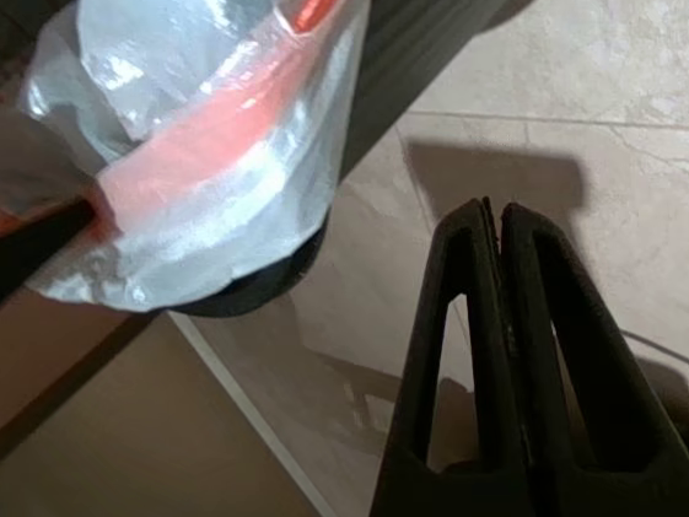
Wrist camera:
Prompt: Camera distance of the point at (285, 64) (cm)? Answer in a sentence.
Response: The point at (285, 64) sits about 21.0 centimetres away.

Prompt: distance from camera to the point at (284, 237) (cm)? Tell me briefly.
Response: Roughly 25.8 centimetres.

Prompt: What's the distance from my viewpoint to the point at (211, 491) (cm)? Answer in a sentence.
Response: The camera is 118.7 centimetres from the point at (211, 491).

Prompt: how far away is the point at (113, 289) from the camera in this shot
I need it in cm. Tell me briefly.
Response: 30.9 centimetres.

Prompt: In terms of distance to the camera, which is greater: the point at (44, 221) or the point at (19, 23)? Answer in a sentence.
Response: The point at (19, 23) is further away.

